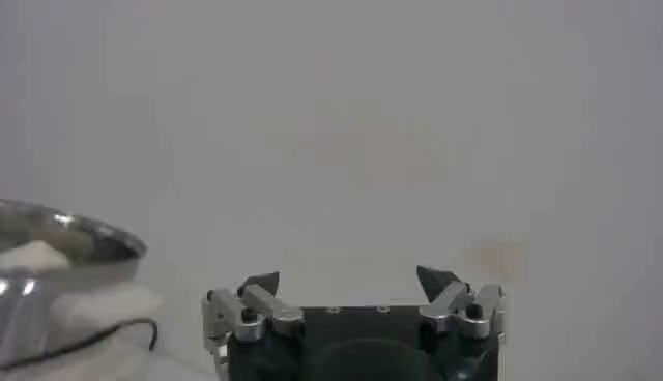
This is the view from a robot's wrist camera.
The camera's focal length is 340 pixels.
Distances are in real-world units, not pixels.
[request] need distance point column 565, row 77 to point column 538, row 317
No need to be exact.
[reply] 0.36 m.
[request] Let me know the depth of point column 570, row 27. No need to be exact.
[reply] 0.51 m.
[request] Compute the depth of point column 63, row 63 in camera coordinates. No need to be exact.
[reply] 0.68 m.
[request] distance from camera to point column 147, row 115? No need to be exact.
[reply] 0.63 m.
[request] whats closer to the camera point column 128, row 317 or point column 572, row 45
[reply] Point column 128, row 317.
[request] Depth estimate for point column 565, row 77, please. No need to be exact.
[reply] 0.50 m.
